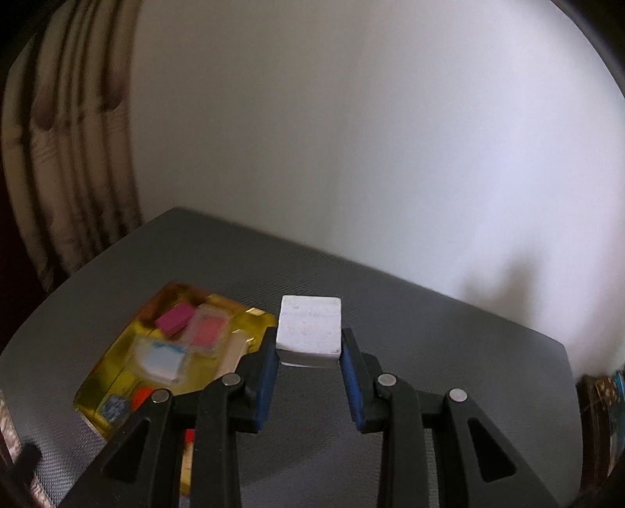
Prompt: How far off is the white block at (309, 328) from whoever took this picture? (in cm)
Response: 11.5cm

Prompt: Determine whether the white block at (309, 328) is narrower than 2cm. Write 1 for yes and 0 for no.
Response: 0

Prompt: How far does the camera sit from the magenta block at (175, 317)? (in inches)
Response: 12.7in

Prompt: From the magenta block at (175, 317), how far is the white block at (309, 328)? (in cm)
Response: 29.5cm

